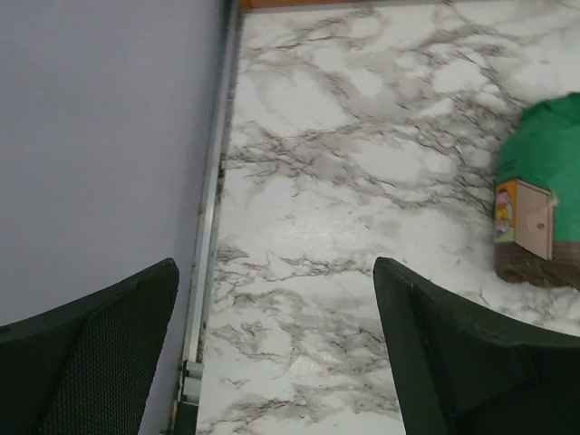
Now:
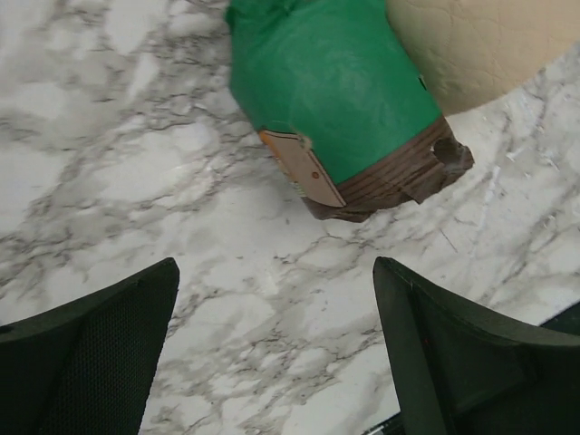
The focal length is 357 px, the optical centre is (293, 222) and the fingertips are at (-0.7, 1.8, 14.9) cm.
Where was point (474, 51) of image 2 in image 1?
out of view
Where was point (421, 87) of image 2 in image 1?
out of view
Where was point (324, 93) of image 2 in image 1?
out of view
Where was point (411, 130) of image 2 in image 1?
out of view
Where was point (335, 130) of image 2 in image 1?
out of view
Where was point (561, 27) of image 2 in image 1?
out of view
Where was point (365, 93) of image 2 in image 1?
out of view
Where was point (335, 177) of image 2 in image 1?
[558, 234]
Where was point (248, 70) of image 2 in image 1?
[542, 138]
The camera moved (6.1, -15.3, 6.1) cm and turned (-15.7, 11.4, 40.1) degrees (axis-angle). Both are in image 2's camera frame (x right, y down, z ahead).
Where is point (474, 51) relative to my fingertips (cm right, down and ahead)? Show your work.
Same point in image 1: out of view, so can't triangulate
Estimated depth ≈ 21.9 cm
Right of the camera ≈ 11.3 cm
Down from the camera ≈ -10.7 cm
From the fingertips = (right, down, depth) - fingertips = (11.3, -10.7, 21.9) - (-0.7, 1.8, 14.9) = (12.0, -12.5, 7.0) cm
Would closing now pinch that exact spot? no
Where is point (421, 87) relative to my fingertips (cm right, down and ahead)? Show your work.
Same point in image 1: out of view, so can't triangulate
Estimated depth ≈ 22.6 cm
Right of the camera = (x - centre x) · depth / focal length = (421 - 293) · 22.6 / 357 = 8.1 cm
Down from the camera = (y - centre y) · depth / focal length = (87 - 222) · 22.6 / 357 = -8.5 cm
From the fingertips = (right, down, depth) - fingertips = (8.1, -8.5, 22.6) - (-0.7, 1.8, 14.9) = (8.8, -10.3, 7.7) cm
Would closing now pinch that exact spot? no
